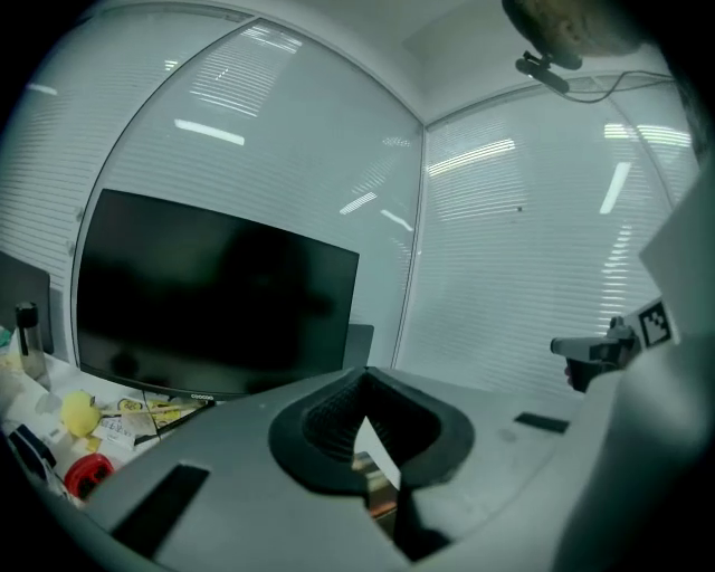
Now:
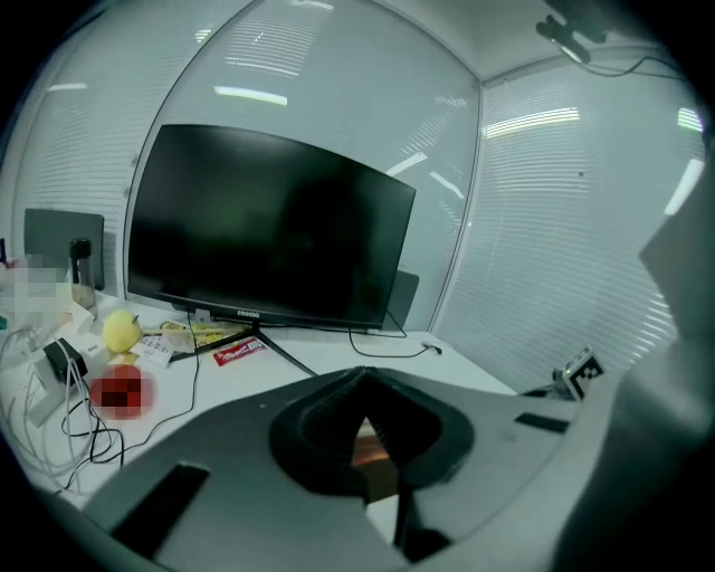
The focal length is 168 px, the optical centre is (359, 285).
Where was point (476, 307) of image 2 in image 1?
[431, 344]
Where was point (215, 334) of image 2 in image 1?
[172, 411]
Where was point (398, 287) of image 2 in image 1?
[353, 340]
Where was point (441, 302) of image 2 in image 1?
[399, 342]
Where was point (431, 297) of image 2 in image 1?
[388, 340]
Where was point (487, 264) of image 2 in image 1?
[437, 303]
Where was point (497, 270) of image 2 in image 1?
[447, 308]
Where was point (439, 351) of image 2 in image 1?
hidden
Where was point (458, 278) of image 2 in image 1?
[412, 318]
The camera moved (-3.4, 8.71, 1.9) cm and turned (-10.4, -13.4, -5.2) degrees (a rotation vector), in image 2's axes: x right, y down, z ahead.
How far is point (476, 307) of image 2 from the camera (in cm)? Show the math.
Match in image 1: (431, 344)
Lens distortion: too large to triangulate
Depth by eye ≈ 64.7 cm
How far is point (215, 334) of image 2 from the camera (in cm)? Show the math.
Match in image 1: (172, 411)
Lens distortion: too large to triangulate
Depth by eye ≈ 33.4 cm
